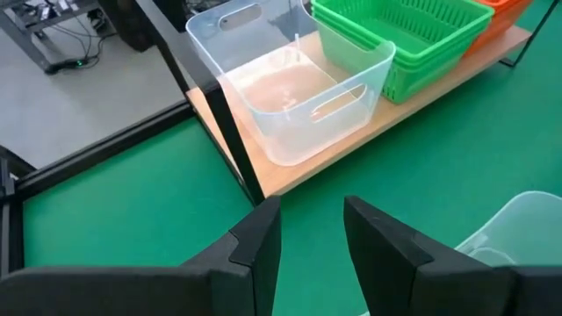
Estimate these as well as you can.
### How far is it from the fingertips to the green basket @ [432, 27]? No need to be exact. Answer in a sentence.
Measured from the fingertips, the green basket is 0.32 m away.

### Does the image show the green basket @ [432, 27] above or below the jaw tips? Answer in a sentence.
The green basket @ [432, 27] appears above the jaw tips in the image.

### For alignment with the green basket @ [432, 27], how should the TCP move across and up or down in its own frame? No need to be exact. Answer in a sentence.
The alignment correction needed for the green basket @ [432, 27] in the gripper's own frame is 0.16 m to the right and 0.09 m up.

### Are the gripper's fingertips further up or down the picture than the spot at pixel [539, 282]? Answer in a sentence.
The gripper's fingertips are further up in the picture.

